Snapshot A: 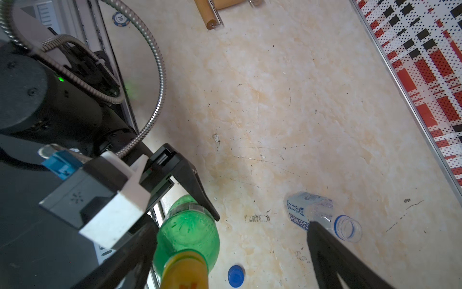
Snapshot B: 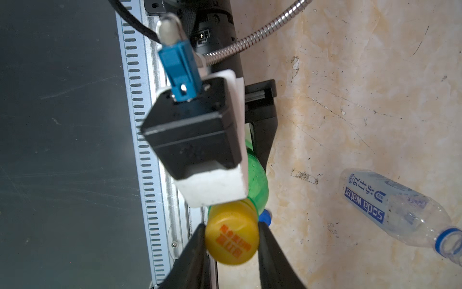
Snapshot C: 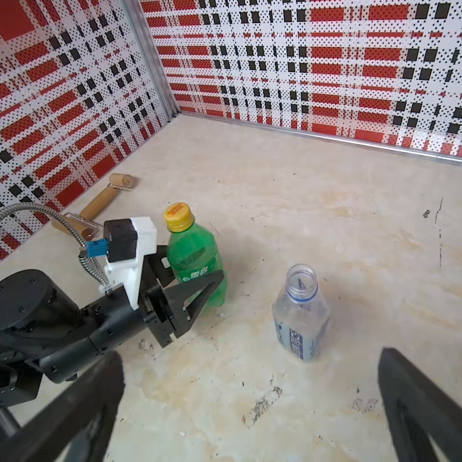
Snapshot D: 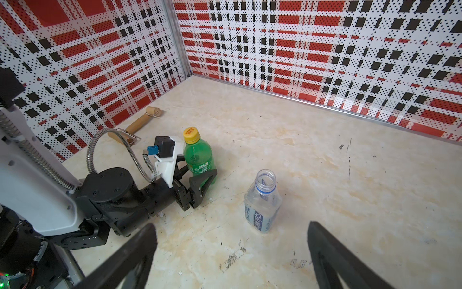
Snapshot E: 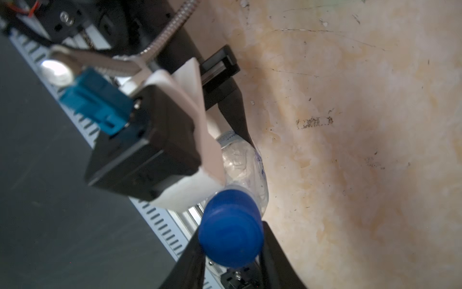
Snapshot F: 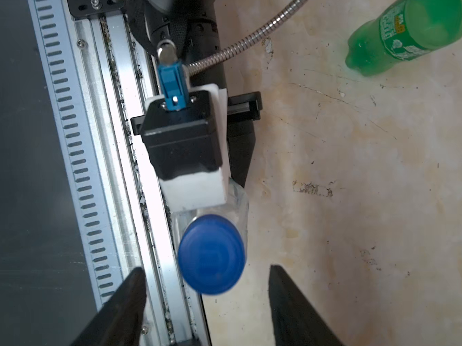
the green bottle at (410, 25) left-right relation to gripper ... right
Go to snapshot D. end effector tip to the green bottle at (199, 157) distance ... 0.26 metres
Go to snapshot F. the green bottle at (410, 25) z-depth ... 0.22 metres
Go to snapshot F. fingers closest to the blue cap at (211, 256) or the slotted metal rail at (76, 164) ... the blue cap
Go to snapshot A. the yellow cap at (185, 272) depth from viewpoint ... 0.09 metres
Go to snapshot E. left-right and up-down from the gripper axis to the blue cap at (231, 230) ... left by 0.00 metres, up by 0.02 metres
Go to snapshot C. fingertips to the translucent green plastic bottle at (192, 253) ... 0.28 metres
